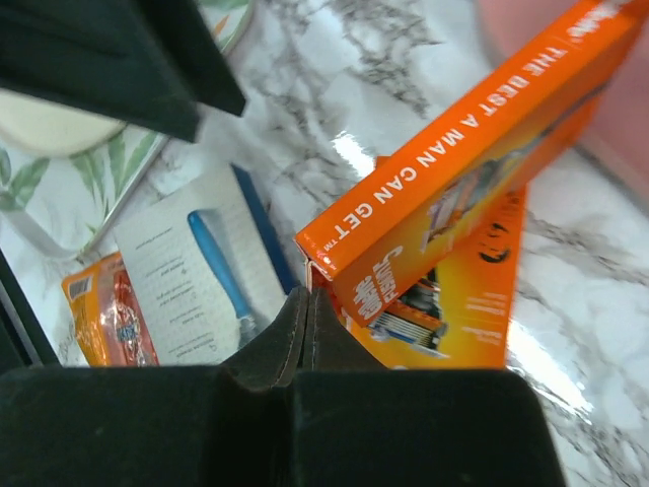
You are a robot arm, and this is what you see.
[request] What is the depth value of the point at (476, 37) (centimetres)? A rough figure will do.
[reply] 28 cm
[request] Is it the case that the point at (325, 134) lies farther from the camera than the point at (114, 30)? (yes/no)
[reply] yes
[request] How far is the point at (88, 205) from me, looking through this camera (centimetres)? A rough figure will do.
[reply] 36 cm
[request] Range to the point at (248, 191) (centimetres)? A rough figure will do.
[reply] 30 cm
